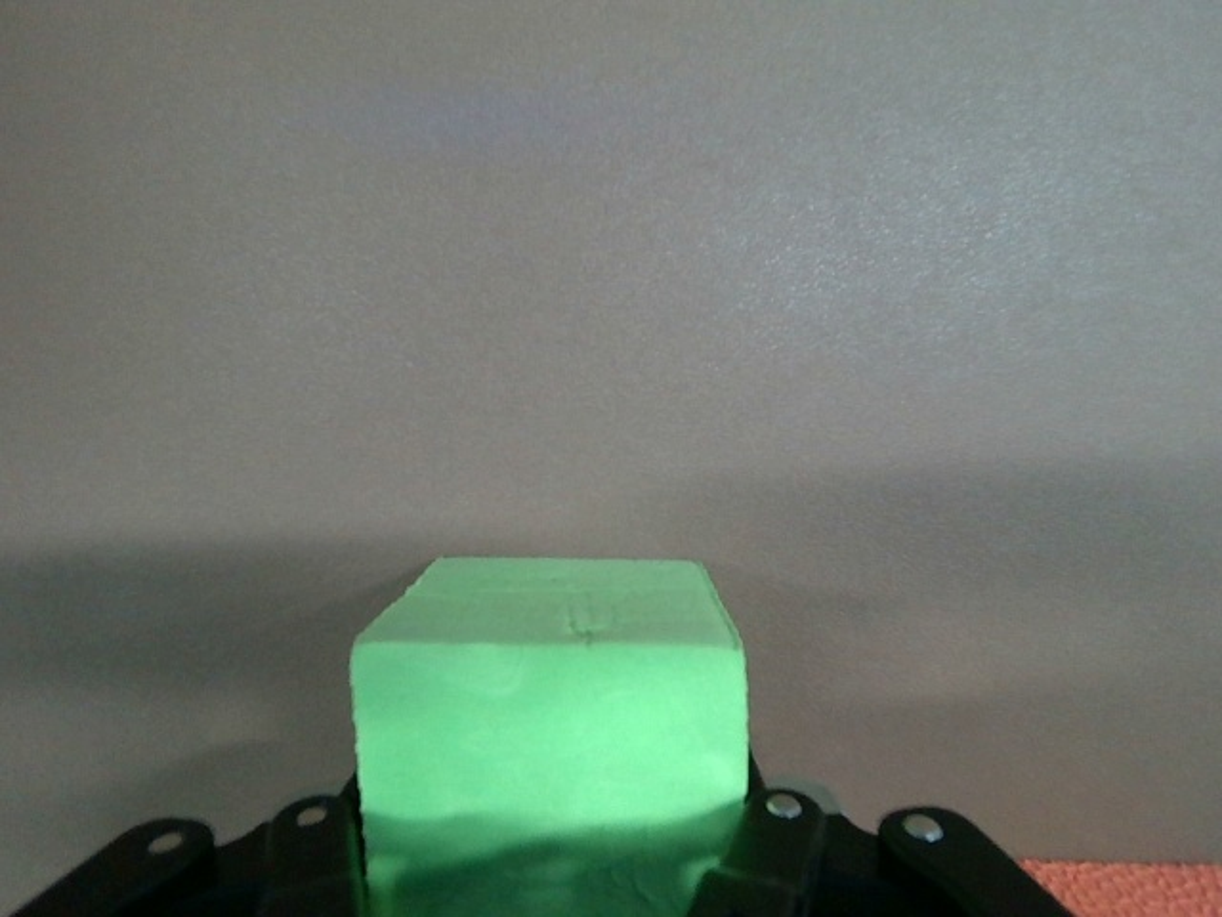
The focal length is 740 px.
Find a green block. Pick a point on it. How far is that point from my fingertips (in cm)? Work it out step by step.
Where the fingertips would meet: at (566, 730), depth ≈ 16.4 cm
Green block: at (548, 707), depth ≈ 10.4 cm
Ahead = object depth − fingertip depth = 10.4 − 16.4 = -6.0 cm
Right of the fingertips ≈ 0.1 cm
Down from the fingertips ≈ -2.5 cm
Distance = √(ahead² + right² + down²) = √((-6.0)² + 0.1² + (-2.5)²) = 6.5 cm
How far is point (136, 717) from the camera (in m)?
0.17
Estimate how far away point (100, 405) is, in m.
0.17
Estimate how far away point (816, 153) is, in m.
0.17
